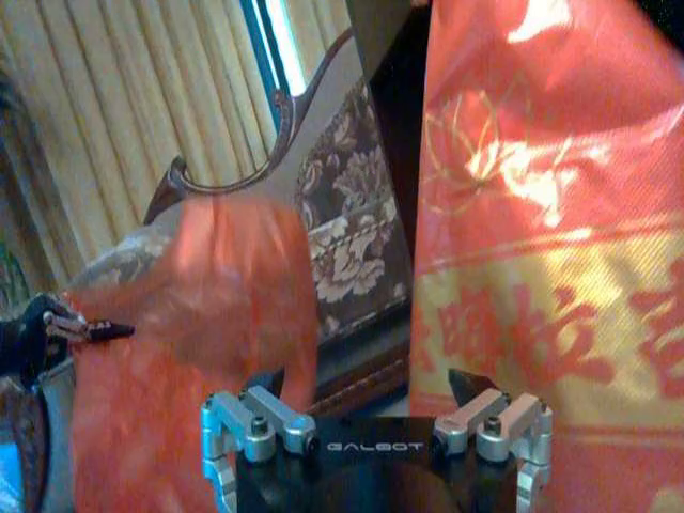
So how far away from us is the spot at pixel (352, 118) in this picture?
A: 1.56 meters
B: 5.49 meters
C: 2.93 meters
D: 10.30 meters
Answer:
A: 1.56 meters
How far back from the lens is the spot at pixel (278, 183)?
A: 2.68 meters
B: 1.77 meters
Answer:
B: 1.77 meters
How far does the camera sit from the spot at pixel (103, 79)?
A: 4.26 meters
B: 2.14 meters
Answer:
B: 2.14 meters
